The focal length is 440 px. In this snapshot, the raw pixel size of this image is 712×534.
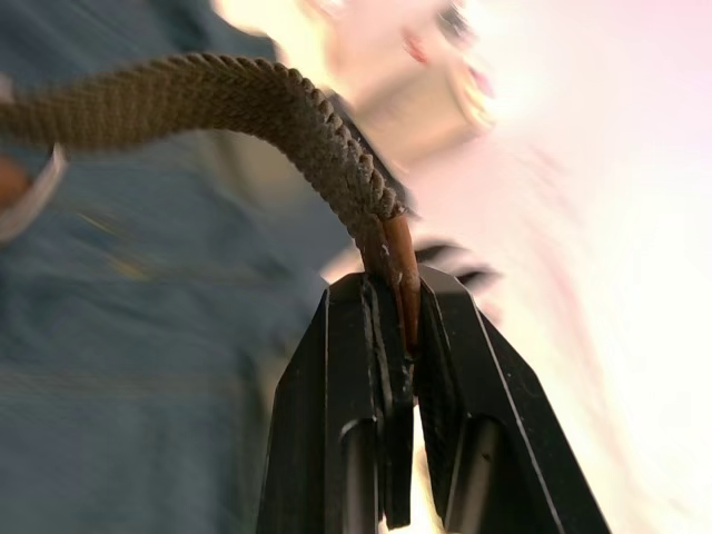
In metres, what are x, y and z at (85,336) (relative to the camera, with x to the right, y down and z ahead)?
(-0.139, 0.038, 0.222)

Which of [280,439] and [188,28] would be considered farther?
[188,28]

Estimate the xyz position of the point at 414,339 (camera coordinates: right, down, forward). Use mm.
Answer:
(9, 13, 72)

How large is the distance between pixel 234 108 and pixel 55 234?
177 mm

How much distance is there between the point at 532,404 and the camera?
0.198ft

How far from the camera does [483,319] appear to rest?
7.0 cm

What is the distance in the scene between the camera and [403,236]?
7.7cm

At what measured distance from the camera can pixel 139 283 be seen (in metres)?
0.258

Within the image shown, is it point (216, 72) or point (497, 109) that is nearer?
point (216, 72)

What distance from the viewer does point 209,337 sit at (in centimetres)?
28.4

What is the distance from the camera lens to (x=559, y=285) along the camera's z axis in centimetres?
58.8

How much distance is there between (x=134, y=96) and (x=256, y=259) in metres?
0.241

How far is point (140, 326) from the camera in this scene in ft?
0.816

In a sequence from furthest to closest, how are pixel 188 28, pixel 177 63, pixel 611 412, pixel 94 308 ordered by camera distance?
pixel 611 412 → pixel 188 28 → pixel 94 308 → pixel 177 63

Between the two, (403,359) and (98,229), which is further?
(98,229)

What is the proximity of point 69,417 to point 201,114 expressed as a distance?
0.582 feet

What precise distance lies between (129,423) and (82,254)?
94 millimetres

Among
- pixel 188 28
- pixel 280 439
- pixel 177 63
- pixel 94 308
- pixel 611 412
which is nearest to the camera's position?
pixel 280 439

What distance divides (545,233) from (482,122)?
6.96 inches

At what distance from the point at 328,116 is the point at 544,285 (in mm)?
575

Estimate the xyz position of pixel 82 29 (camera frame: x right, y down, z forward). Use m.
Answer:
(-0.180, -0.153, 0.284)

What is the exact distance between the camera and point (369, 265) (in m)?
0.083

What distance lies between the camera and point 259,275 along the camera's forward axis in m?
0.334
